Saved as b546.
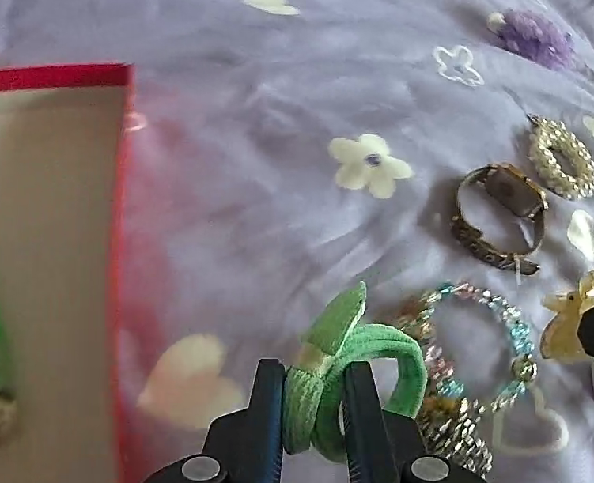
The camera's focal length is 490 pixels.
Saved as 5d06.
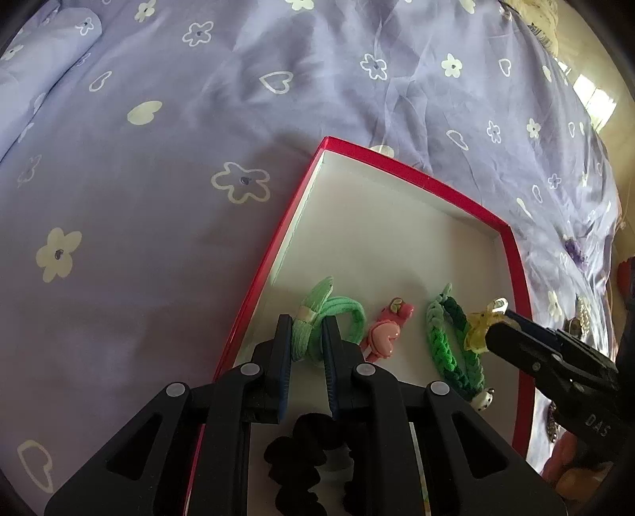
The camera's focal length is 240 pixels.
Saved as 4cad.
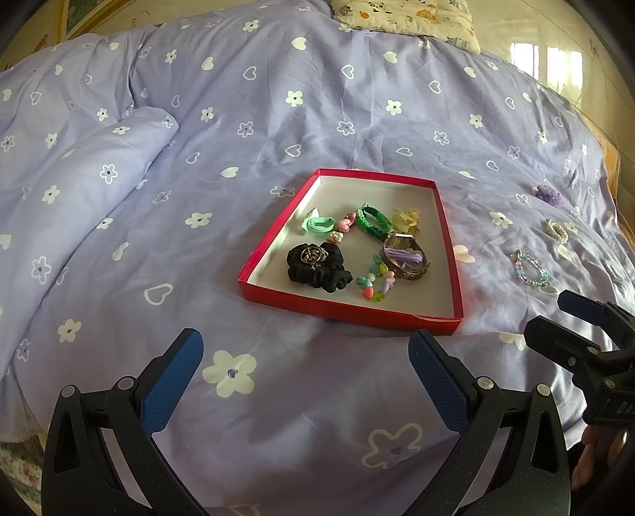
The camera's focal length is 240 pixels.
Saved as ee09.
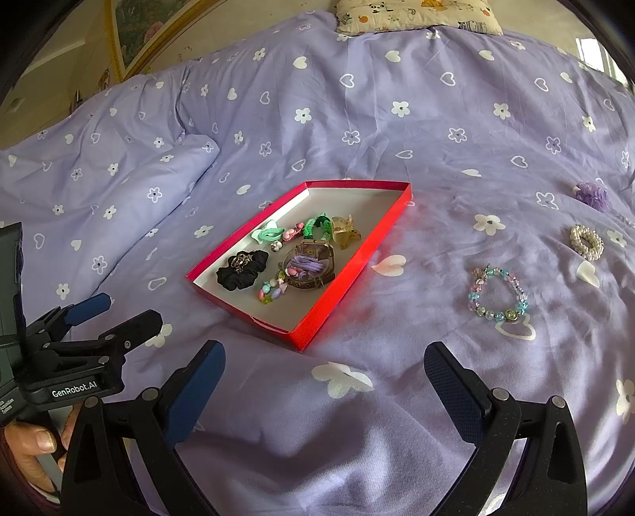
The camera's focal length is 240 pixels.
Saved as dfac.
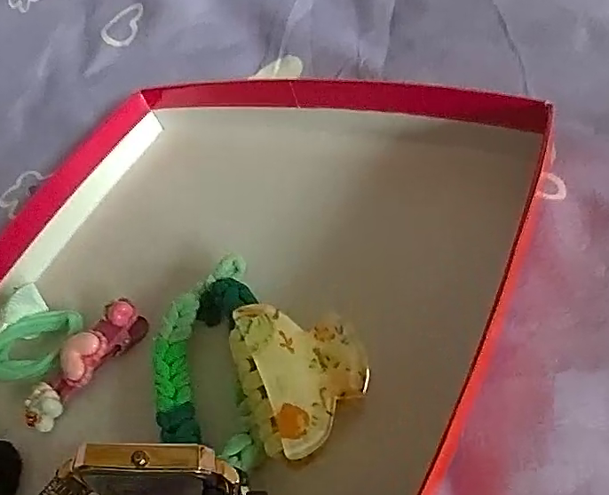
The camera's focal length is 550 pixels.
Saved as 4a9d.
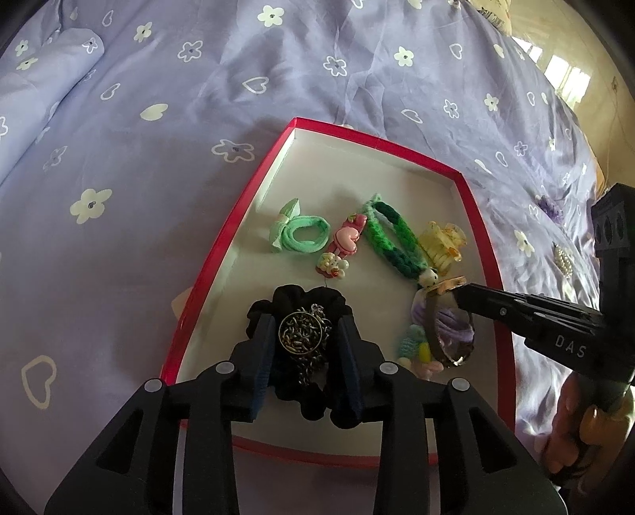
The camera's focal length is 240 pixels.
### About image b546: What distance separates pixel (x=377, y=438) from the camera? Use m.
Estimated at 0.088 m.

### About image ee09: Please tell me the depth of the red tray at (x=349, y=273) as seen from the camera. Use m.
I'd estimate 0.230 m.

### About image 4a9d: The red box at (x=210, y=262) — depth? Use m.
That's 0.129 m.

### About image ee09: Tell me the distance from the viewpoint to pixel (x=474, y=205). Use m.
0.281 m or so.

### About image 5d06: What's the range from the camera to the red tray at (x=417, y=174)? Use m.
I'd estimate 0.193 m.

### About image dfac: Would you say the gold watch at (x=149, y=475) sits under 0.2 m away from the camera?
yes

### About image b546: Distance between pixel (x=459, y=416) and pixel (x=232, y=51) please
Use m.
About 0.234 m, straight-line.

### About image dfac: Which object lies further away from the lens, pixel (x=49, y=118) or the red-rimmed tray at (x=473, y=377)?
That would be pixel (x=49, y=118).

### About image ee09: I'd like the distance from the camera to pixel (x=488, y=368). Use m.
It's about 0.130 m away.

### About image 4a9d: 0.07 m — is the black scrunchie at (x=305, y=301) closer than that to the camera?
no

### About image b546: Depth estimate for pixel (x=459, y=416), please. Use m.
Roughly 0.173 m.

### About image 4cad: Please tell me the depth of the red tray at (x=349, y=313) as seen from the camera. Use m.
Approximately 0.204 m.

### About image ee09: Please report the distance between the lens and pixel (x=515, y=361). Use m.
About 0.124 m from the camera.

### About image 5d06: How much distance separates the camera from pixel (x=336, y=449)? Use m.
That's 0.094 m.

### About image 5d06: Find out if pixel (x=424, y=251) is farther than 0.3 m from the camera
no

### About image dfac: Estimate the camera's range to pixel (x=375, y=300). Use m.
Pixel (x=375, y=300) sits about 0.178 m away.

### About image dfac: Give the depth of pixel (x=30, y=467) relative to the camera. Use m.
Close to 0.165 m.

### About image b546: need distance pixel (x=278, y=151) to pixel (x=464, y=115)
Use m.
~0.131 m

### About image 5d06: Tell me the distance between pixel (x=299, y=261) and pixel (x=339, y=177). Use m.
~0.090 m

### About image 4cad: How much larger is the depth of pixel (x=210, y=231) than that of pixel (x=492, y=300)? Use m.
That's about 0.126 m.

